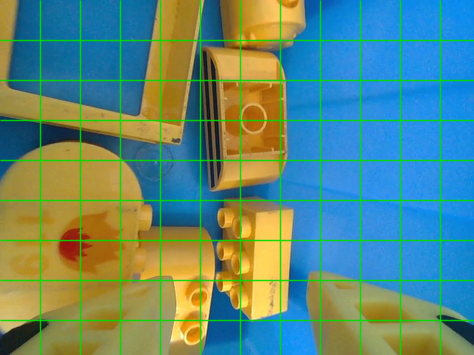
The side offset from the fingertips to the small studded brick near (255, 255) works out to 6 mm right.
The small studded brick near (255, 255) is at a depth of 122 mm.
